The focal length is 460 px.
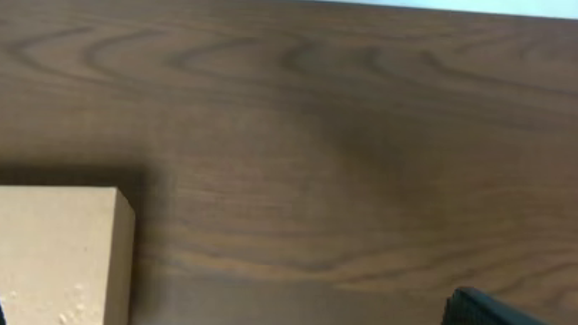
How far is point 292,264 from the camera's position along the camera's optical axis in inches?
18.74

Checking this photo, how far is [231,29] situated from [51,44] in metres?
0.222

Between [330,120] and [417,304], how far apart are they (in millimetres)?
212

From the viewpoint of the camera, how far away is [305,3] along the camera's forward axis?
59.4cm

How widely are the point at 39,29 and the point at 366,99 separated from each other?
1.343 feet

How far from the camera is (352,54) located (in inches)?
22.64

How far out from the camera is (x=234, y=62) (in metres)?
0.551

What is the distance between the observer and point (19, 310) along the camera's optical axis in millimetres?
330

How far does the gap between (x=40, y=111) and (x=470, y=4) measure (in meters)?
0.538

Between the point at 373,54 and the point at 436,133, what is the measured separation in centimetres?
11.9

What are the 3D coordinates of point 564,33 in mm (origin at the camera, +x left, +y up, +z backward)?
(-338, 161, -625)

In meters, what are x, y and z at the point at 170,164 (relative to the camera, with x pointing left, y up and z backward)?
(0.131, -0.002, -0.495)

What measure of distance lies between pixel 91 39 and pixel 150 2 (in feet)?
0.293

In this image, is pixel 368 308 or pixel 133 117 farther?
pixel 133 117

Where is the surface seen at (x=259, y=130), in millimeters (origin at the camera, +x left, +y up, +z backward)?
(34, 36, -524)

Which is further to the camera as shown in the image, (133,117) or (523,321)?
(133,117)

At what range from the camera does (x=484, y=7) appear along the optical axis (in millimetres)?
615

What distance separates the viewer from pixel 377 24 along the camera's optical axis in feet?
1.953

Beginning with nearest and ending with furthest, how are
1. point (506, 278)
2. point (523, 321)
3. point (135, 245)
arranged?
point (523, 321)
point (135, 245)
point (506, 278)

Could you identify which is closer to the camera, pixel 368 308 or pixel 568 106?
pixel 368 308

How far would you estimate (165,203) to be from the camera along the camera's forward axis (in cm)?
47.9

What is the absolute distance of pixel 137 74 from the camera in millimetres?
528

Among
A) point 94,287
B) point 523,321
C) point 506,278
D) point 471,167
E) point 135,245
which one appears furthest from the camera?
point 471,167
